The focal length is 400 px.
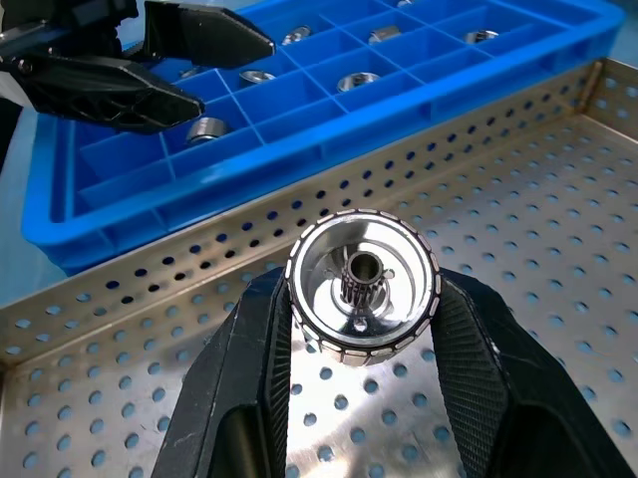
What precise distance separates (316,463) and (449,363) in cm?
10.2

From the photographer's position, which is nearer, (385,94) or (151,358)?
(151,358)

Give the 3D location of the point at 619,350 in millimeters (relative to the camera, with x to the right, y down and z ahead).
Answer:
(131, 48, 167)

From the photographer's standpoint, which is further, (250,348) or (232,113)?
(232,113)

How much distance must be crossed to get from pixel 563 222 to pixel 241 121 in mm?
217

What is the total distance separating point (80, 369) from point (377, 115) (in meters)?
0.201

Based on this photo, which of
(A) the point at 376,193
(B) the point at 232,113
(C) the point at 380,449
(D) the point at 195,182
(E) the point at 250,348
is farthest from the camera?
(B) the point at 232,113

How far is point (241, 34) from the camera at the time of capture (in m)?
0.188

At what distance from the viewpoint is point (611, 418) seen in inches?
5.95

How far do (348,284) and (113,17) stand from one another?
0.576ft

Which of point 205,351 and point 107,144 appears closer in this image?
point 205,351

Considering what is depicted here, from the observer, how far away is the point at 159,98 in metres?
0.136

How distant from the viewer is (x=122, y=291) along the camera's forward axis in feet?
0.665

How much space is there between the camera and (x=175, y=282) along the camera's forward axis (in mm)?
215

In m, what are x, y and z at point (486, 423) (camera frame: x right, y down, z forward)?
(0.028, 0.030, 0.064)

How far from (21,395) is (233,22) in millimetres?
208

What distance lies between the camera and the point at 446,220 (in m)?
0.230

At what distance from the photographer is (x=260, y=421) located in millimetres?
58

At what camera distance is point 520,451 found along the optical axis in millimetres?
60

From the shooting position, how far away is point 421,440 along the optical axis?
0.156 m

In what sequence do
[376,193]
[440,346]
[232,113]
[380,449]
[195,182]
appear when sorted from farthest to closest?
[232,113], [376,193], [195,182], [380,449], [440,346]

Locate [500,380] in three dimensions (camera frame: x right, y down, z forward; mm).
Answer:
(29, 22, 61)

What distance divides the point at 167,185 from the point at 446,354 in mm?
157
